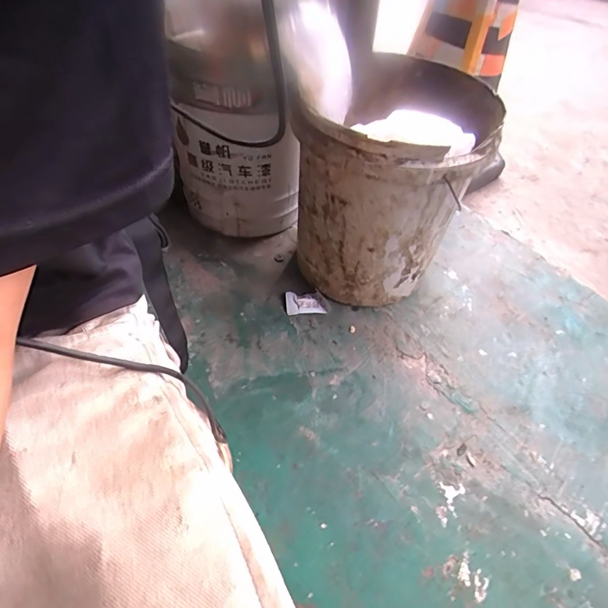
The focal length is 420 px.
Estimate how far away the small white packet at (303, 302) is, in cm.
73.7
